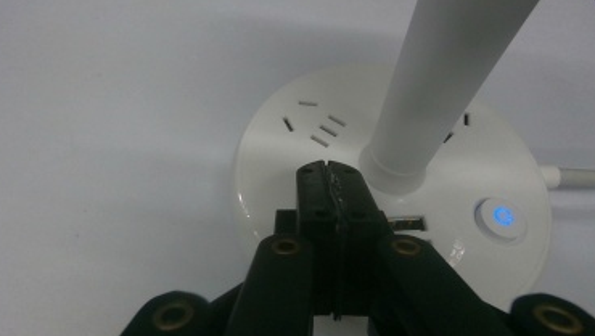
**From the camera, how far is the spot at pixel column 309, row 243?
A: 53 mm
B: 104 mm
C: 75 mm
D: 146 mm**
C

**Along the viewing direction, how far away is the spot at pixel column 508, row 168?
A: 279 mm
B: 134 mm**
B

**Say the depth of the spot at pixel column 275, row 166.
A: 52 mm
B: 33 mm
C: 128 mm
D: 82 mm**
C

**Farther one, the spot at pixel column 285, row 184 or the spot at pixel column 10, row 158?
A: the spot at pixel column 10, row 158
B: the spot at pixel column 285, row 184**
A

**Could you estimate how far the spot at pixel column 341, row 201 is from the camera?
A: 46 mm
B: 87 mm**
B

